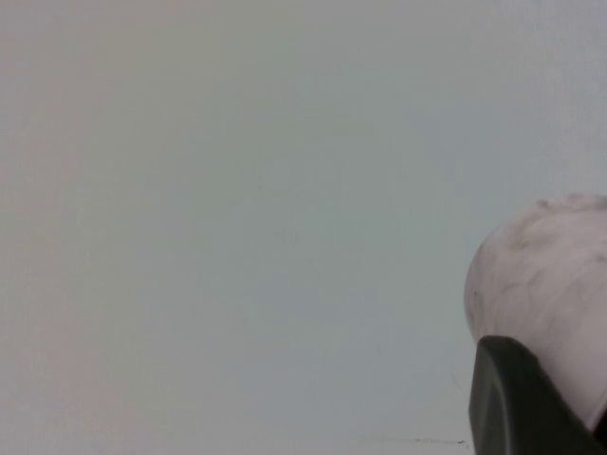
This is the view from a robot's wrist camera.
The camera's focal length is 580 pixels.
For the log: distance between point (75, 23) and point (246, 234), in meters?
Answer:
0.194 m
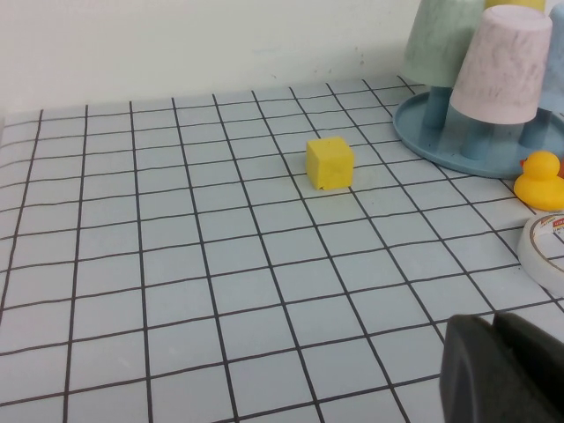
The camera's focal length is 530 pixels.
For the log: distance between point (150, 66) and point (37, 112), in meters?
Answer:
0.134 m
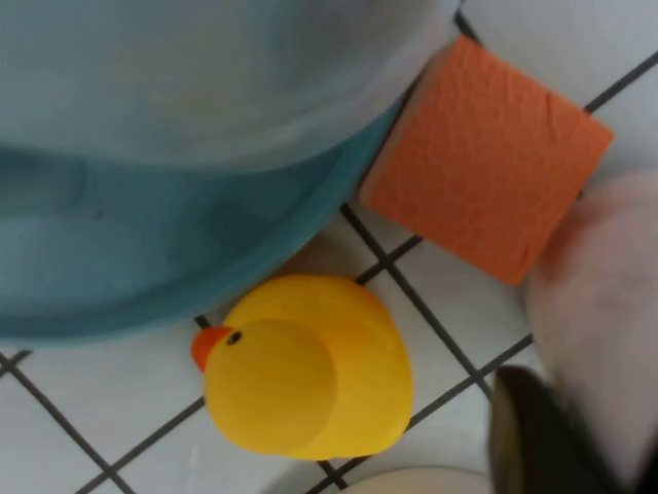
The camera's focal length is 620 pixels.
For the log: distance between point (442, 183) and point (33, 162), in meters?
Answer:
0.096 m
